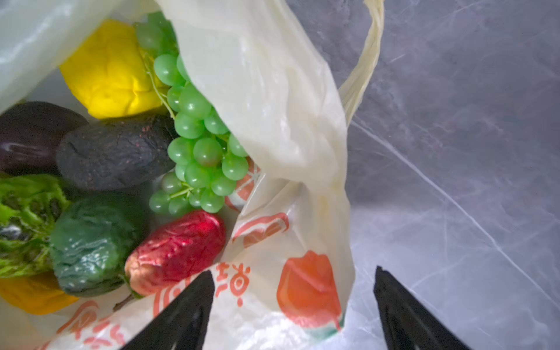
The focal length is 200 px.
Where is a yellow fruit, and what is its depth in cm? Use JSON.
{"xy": [106, 75], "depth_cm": 13.4}
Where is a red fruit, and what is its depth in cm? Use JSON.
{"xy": [176, 253], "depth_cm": 13.9}
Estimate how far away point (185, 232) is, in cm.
14.7
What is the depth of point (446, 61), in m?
0.169
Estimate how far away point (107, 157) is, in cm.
13.6
